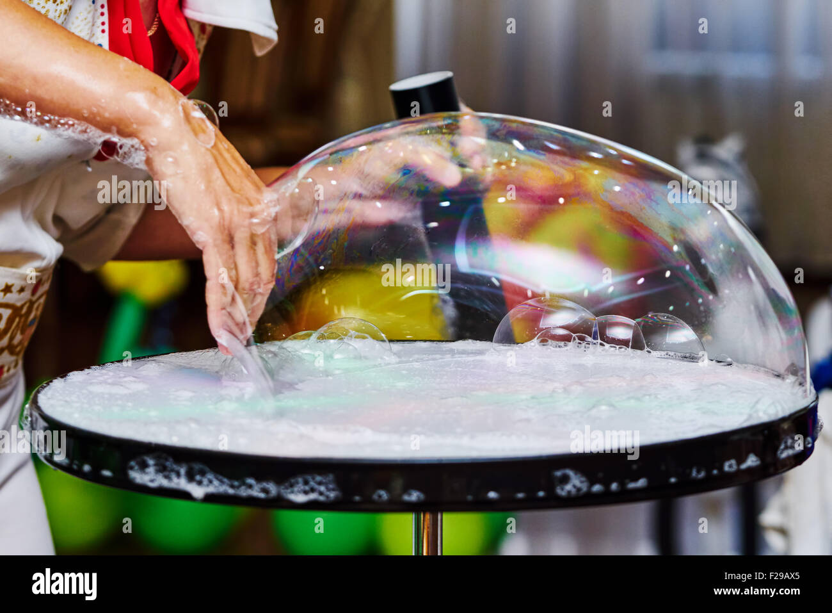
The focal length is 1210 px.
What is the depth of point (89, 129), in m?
1.106
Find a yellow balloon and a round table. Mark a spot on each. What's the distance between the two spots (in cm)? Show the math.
Yellow balloon: at (360, 305), depth ≈ 133.3 cm
Round table: at (432, 476), depth ≈ 92.5 cm
Difference in the image plane ≈ 15.1 cm
Depth difference = 133.3 − 92.5 = 40.8 cm
Total distance = √(difference in the image plane² + depth difference²) = √(15.1² + 40.8²) = 43.5 cm
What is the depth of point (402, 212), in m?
1.325
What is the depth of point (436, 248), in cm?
131.5
